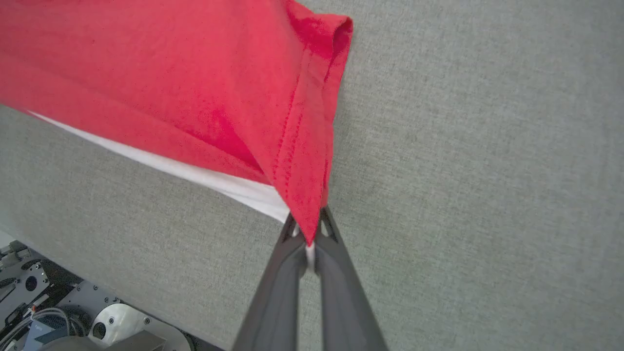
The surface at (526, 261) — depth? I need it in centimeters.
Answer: 13.2
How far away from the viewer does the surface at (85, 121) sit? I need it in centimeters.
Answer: 15.4
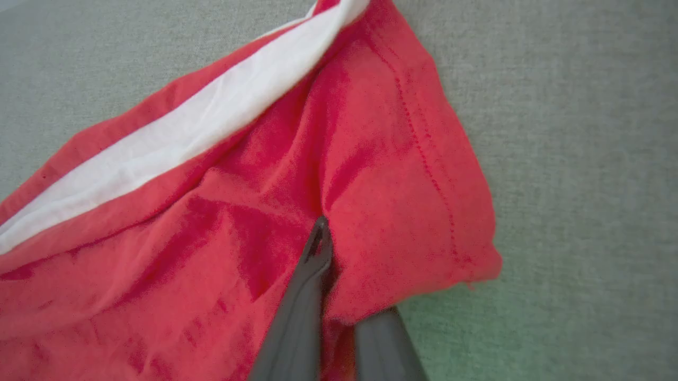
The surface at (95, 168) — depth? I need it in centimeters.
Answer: 14.2
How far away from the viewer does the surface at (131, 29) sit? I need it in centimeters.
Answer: 14.6
